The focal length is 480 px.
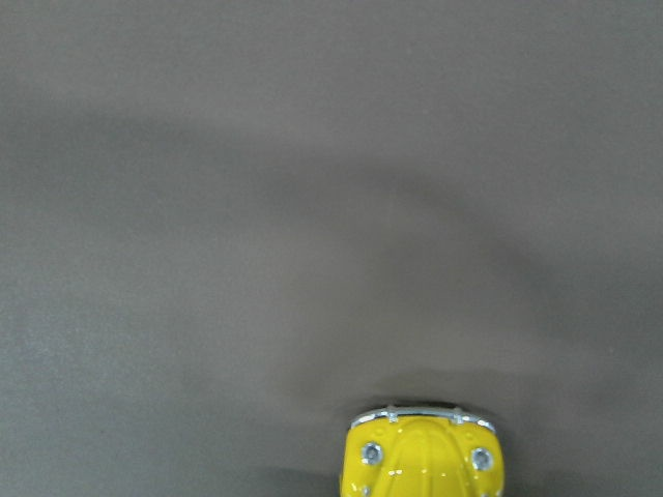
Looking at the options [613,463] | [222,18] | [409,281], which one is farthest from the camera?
[613,463]

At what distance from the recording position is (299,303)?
0.453 ft

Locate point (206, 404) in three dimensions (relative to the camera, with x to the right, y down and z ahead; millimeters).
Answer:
(-40, 50, 155)

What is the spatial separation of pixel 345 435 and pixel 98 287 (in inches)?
3.58

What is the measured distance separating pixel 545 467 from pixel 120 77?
0.588 ft

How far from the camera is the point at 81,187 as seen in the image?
0.123 meters

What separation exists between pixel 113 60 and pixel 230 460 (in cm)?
13.1

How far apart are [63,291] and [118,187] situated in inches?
1.49

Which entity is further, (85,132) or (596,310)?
(596,310)

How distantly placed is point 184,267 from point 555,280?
10.3 centimetres

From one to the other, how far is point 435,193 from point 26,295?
0.387 feet

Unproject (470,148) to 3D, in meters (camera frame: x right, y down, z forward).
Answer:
(0.034, -0.025, 0.117)

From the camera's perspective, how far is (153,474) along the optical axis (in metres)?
0.171

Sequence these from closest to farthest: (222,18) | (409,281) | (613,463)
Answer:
(222,18)
(409,281)
(613,463)

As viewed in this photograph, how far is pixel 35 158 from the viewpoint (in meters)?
0.119

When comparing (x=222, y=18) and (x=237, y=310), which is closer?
(x=222, y=18)

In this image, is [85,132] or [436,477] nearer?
[85,132]

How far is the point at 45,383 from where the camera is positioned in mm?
152

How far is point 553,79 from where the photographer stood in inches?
4.34

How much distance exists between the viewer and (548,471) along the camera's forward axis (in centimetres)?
17.0

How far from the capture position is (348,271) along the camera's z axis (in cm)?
13.3

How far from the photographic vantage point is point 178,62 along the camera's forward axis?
109 millimetres

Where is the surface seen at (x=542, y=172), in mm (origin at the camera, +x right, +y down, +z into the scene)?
(53, -20, 120)
